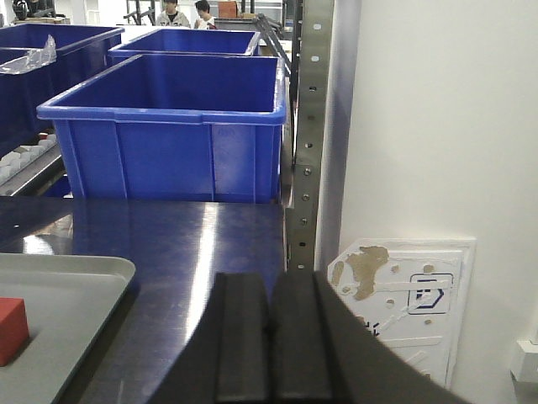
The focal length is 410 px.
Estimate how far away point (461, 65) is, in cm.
76.5
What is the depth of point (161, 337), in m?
0.350
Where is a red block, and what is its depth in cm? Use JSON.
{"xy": [13, 324], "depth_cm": 31.3}
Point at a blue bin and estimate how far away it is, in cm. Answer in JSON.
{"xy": [163, 126], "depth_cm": 59.5}
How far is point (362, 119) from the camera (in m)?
0.806
